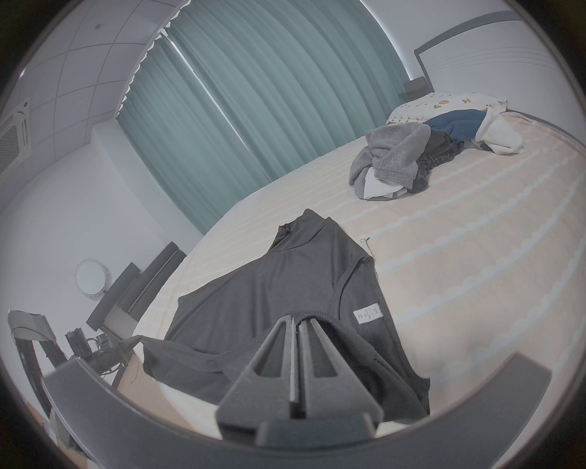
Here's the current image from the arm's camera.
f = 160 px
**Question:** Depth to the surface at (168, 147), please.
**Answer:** 62.3 inches.

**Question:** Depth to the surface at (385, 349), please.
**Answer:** 5.0 inches.

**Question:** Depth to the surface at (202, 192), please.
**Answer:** 77.4 inches.

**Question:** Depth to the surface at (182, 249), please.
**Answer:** 85.2 inches.

